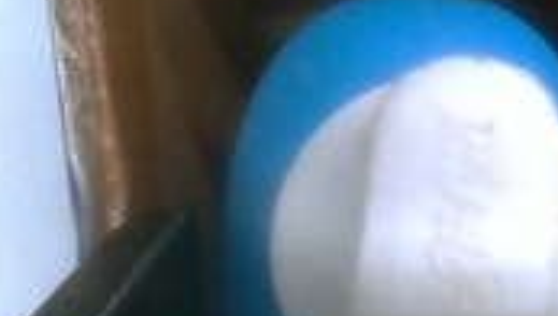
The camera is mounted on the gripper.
Relative to the camera, is the spot at (114, 266) farther off than the brown box walls at (120, 88)? Write 1 for yes and 0 for no. -> 0
Please tell me the depth of the spot at (166, 159) as seen from the camera. -> approximately 4.7 in
Which one is farther, camera-wise: the spot at (37, 62) or the spot at (124, 95)? -> the spot at (37, 62)
Compared with the spot at (24, 95), is the spot at (172, 143) closer to the camera? Write 1 for yes and 0 for no. -> 1
Estimate how far from the lens the spot at (95, 137) is. -> approximately 3.9 in
Find the distance between the spot at (24, 95) and the brown box walls at (120, 88). -> approximately 7.2 in
